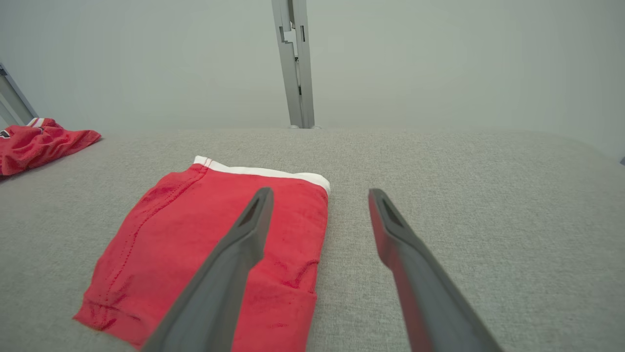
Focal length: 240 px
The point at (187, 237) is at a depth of 179 mm.
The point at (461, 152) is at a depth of 322 mm.
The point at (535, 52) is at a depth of 543 mm.
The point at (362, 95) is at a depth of 663 mm.
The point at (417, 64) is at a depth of 598 mm.
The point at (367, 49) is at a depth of 594 mm.
